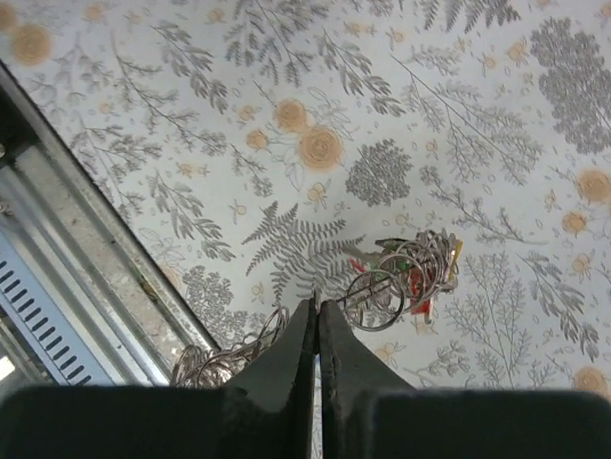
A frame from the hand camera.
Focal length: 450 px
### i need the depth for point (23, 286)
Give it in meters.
Approx. 0.411 m

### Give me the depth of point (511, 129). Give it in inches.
Approx. 15.8 in

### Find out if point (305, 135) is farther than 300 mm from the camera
Yes

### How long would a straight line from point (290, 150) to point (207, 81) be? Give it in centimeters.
Approx. 10.1 cm

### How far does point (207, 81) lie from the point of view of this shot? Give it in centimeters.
Approx. 42.1 cm

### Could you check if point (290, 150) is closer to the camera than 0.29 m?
No

